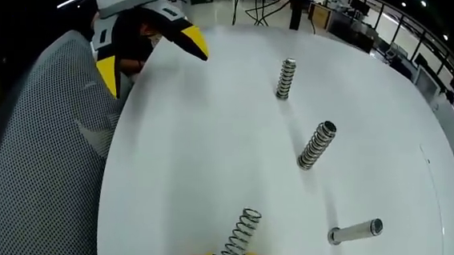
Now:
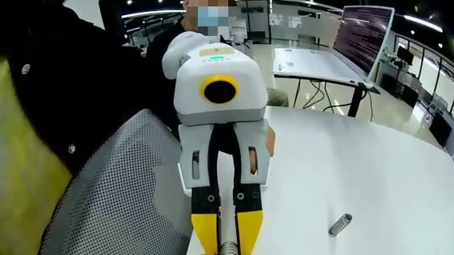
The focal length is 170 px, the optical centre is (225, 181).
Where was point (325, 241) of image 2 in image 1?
[274, 103]
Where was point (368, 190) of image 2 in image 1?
[316, 70]
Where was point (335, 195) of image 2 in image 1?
[276, 70]
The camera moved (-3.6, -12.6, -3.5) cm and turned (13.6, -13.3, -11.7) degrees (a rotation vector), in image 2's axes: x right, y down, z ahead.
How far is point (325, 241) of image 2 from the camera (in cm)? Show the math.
In image 1: (274, 103)
Lens distortion: too large to triangulate
Estimated depth: about 21.9 cm
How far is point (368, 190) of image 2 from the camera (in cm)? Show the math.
In image 1: (316, 70)
Lens distortion: too large to triangulate
Estimated depth: about 25.3 cm
